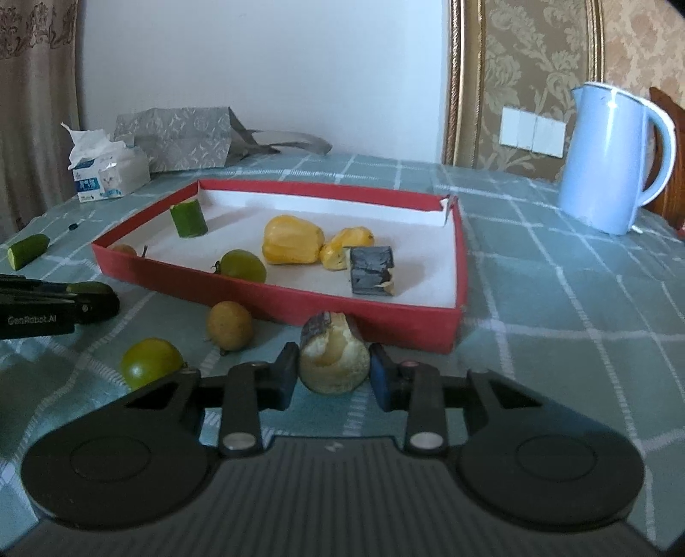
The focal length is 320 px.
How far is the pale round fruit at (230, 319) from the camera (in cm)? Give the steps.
Real span ~ 2.9 cm
Edges: (230, 301), (230, 350)
Span in the image = 350 - 301 = 49 px
Depth = focal length * real span / span in the image = 320 * 2.9 / 49 = 18.9 cm
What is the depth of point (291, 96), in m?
0.73
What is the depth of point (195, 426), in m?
0.07
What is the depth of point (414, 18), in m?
0.57
